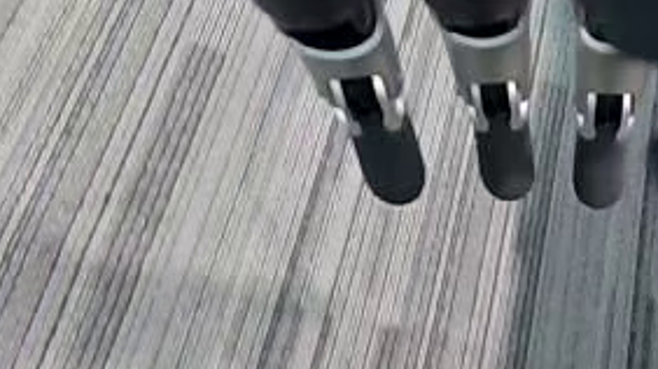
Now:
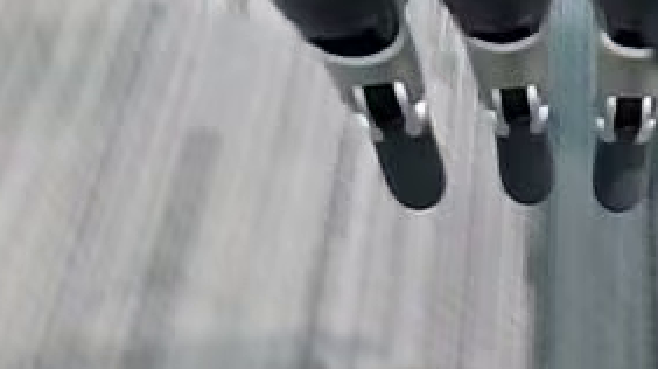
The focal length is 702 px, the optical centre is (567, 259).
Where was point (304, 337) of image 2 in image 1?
[284, 275]
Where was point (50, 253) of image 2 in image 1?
[33, 153]
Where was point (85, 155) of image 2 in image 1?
[81, 57]
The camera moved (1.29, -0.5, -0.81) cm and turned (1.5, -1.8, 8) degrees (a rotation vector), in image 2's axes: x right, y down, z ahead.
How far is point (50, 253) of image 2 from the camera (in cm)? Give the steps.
Match in image 1: (33, 153)
Lens distortion: small
Corrected for the turn = (33, 153) rotated by (-1.5, 1.8, -8) degrees = (60, 246)
Shift in x = 60 − 50 = 10 px
Pixels from centre = 60 − 567 = -507 px
Depth = (focal length × move right − pixels from centre × move ahead) / shift = (702 × 1.29 − (-507) × (-0.81)) / 10 = (905.58 − 410.67) / 10 = 494.91 / 10 = 49.5 cm
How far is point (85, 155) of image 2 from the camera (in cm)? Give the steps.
Match in image 1: (81, 57)
Lens distortion: small
Corrected for the turn = (81, 57) rotated by (-1.5, 1.8, -8) degrees = (94, 147)
Shift in x = 94 − 85 = 9 px, too small to triangulate
Estimated depth ≈ 53.2 cm
